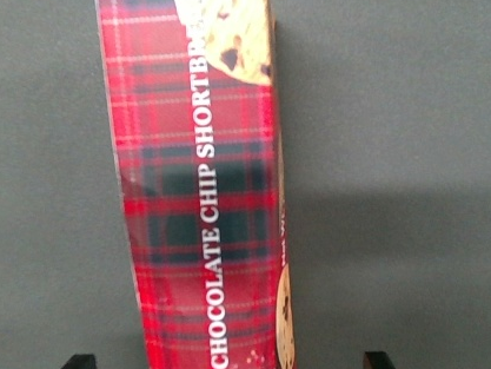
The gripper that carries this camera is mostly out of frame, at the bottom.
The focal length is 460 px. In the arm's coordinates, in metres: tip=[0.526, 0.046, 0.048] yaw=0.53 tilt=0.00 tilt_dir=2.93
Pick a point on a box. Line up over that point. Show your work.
Box: at (184, 18)
Spot straight below the gripper: (226, 354)
Offset right in the image: about -0.004 m
Offset up in the image: about 0.103 m
Image right, in the arm's axes = (cos(yaw), sin(yaw)) = (cos(0.53), sin(0.53)) = (0.863, 0.506)
Image up, in the arm's axes = (-sin(yaw), cos(yaw)) = (-0.506, 0.863)
Move = offset right * image right + offset up * image up = -0.004 * (0.863, 0.506) + 0.103 * (-0.506, 0.863) = (-0.056, 0.087) m
Goal = tip + move = (0.526, 0.046) + (-0.056, 0.087) = (0.470, 0.133) m
Length of the move = sqrt((-0.056)^2 + 0.087^2) = 0.103 m
Lined up to begin with (within 0.02 m)? 0.103 >= 0.02, so no
